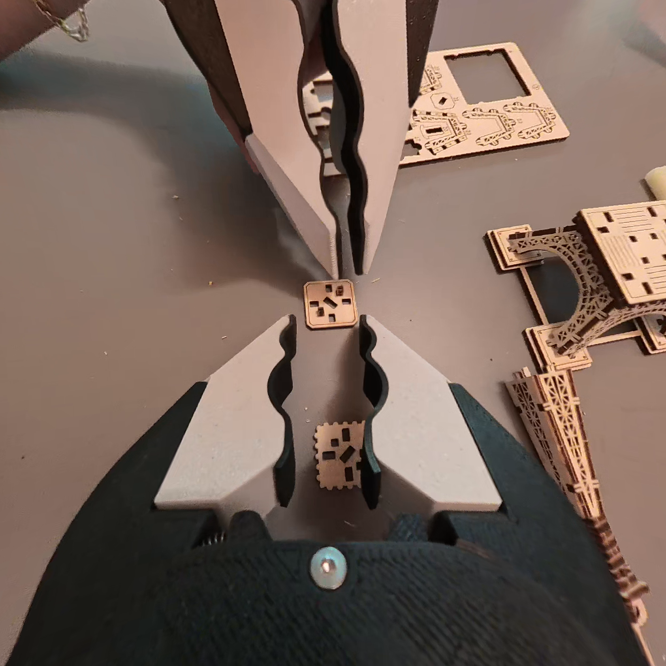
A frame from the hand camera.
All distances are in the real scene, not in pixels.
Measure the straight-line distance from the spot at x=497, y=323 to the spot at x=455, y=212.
About 7.0 cm.
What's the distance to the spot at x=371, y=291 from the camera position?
It's 16.9 cm away.
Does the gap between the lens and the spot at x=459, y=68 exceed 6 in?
Yep.
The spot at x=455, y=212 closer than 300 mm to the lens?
Yep.
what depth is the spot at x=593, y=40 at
About 25.1 cm from the camera.
